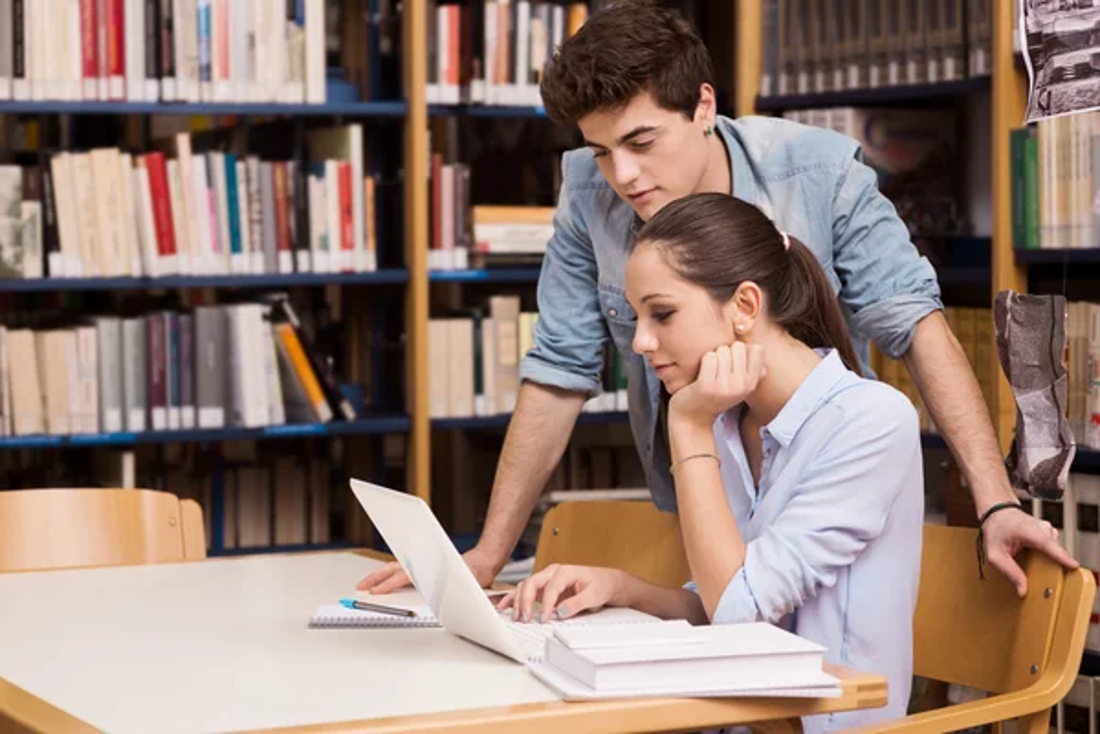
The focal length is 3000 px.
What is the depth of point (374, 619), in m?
4.04
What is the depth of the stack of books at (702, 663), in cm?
314.8
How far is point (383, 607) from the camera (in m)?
4.20
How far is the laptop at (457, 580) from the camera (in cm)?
367.9
